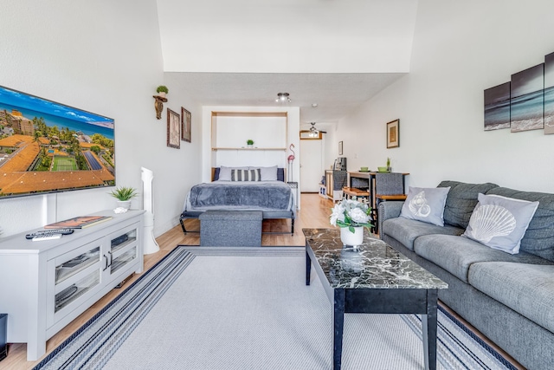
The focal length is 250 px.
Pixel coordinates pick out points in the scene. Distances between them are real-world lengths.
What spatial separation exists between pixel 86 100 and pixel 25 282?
5.38 feet

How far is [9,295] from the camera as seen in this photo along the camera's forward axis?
1325mm

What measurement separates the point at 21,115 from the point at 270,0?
10.4ft

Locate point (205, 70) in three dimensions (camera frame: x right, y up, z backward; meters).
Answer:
(-1.12, 1.79, -3.85)

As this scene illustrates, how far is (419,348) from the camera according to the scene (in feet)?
4.64

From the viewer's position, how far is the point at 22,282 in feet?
4.32

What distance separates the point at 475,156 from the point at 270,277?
2.53 meters

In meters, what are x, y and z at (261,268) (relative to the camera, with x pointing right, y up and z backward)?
(-0.16, -0.87, -2.56)

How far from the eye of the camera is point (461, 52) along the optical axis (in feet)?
9.21

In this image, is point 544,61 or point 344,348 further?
point 544,61

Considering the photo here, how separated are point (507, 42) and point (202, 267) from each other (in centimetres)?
365

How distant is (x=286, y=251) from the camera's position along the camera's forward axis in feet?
10.00

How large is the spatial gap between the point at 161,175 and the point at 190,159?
144cm

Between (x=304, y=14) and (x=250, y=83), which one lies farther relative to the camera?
(x=250, y=83)

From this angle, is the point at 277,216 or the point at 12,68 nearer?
the point at 12,68

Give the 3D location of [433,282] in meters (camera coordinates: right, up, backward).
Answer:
(0.77, -0.48, -1.20)

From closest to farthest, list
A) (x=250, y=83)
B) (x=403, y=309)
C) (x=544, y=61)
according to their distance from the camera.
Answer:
(x=403, y=309) < (x=544, y=61) < (x=250, y=83)

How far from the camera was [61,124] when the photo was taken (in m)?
1.86

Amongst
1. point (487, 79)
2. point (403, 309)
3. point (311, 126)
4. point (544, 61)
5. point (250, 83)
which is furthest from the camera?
point (311, 126)

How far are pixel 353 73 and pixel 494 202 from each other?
2.77 m

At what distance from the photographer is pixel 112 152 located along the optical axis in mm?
2494

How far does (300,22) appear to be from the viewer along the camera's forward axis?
3607mm

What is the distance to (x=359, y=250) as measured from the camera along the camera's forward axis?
1.69m
